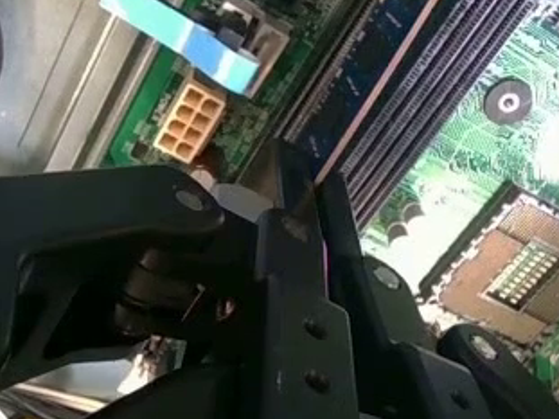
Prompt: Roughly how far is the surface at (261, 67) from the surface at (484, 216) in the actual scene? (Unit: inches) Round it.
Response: 3 in.

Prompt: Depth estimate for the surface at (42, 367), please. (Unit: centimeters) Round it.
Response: 10 cm.

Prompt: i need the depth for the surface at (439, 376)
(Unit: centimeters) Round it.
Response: 9 cm.

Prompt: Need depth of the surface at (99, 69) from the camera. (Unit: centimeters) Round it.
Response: 18 cm.

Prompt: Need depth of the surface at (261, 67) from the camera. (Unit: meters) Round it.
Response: 0.16 m.

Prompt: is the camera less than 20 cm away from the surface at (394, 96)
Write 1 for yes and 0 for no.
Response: 1

